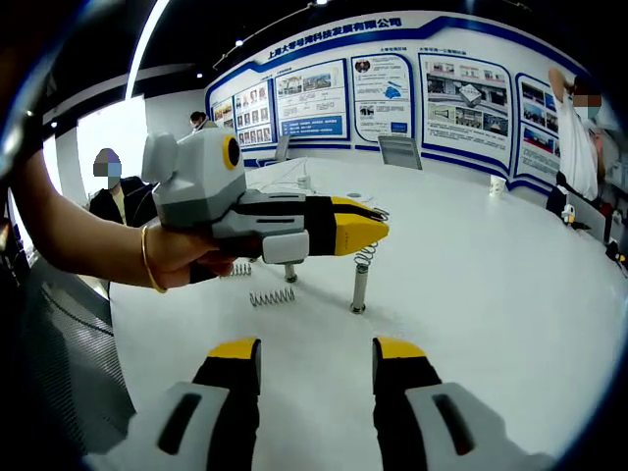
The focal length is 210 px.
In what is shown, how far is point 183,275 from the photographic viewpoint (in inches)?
5.66

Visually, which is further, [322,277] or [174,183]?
[322,277]

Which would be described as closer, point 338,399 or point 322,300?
point 338,399

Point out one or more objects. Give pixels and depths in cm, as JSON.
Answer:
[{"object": "loose spring", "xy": [271, 296], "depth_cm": 23.1}, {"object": "back pin", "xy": [289, 273], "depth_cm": 25.4}]

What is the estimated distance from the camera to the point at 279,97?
95.02 inches

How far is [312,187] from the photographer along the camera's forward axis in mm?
604

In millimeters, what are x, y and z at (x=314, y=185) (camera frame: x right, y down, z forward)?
(-11, -183, 647)

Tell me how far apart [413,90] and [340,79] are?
0.871 m

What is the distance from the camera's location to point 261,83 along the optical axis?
2436mm

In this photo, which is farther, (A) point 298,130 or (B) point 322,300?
(A) point 298,130

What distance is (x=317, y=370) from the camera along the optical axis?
0.507ft

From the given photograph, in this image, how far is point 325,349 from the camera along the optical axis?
0.173 metres

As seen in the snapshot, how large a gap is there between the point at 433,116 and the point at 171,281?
2.235 metres

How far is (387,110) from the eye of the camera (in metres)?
1.749

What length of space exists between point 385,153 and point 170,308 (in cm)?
146.0

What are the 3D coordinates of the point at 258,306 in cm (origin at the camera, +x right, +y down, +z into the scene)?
(-6.8, 7.3, 22.3)

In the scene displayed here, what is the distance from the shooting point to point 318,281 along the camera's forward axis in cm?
25.9

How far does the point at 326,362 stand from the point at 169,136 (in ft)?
0.700
